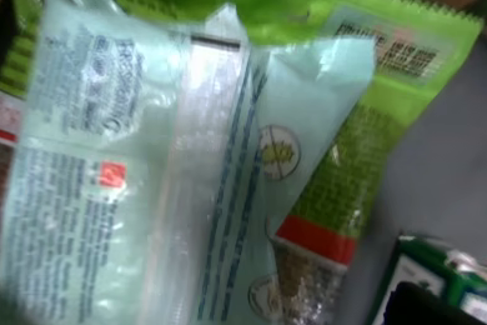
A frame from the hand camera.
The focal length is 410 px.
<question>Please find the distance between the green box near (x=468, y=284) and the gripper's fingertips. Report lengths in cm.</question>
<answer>~7.8 centimetres.</answer>
